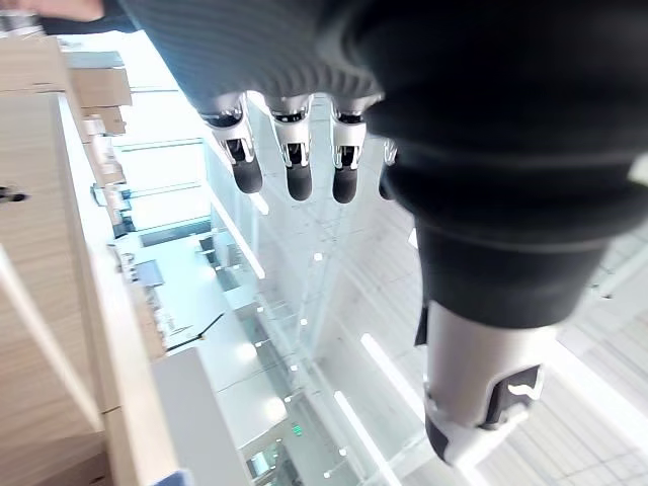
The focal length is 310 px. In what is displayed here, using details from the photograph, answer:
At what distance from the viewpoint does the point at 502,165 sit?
0.144 ft

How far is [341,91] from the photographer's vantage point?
8.1 centimetres

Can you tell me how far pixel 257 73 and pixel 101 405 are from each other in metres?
0.32

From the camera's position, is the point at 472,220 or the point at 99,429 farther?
the point at 99,429

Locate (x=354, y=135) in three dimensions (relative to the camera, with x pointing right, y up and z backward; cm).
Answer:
(1.0, 5.5, -14.6)

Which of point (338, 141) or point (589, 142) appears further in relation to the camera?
point (338, 141)

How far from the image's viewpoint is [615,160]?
41 mm

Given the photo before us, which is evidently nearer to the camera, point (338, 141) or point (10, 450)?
point (338, 141)

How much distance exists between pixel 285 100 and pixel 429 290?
0.08 m

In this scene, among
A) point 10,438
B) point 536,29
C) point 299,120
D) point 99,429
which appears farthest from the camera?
point 99,429

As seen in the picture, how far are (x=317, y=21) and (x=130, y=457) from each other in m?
0.32

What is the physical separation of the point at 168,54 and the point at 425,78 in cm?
5.2

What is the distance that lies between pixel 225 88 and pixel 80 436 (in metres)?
0.30

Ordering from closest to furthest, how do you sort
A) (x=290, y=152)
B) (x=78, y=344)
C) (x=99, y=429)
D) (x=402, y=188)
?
(x=402, y=188)
(x=290, y=152)
(x=99, y=429)
(x=78, y=344)

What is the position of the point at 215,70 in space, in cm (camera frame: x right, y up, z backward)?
(-2.6, 3.9, -6.7)

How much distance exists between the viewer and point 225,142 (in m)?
0.14

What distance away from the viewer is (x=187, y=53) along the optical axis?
0.06 meters

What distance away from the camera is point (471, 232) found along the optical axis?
4.9 centimetres

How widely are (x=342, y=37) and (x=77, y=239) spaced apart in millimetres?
468

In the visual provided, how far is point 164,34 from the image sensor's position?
2.21 inches

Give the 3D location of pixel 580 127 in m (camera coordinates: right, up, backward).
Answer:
(0.031, 0.016, -0.039)

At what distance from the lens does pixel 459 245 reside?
0.05 meters

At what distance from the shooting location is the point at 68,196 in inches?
17.15
